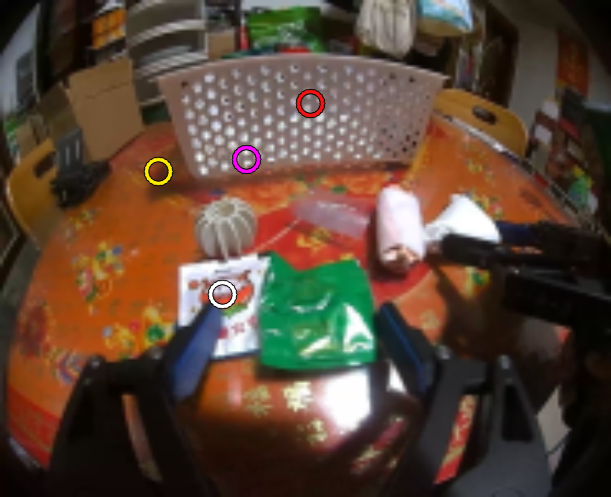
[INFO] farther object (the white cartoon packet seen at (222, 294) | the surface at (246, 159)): The surface at (246, 159).
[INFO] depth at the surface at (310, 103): 0.178 m.
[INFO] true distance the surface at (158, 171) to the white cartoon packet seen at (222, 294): 0.237 m.
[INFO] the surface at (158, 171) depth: 0.267 m.
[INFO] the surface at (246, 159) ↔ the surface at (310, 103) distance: 0.082 m.
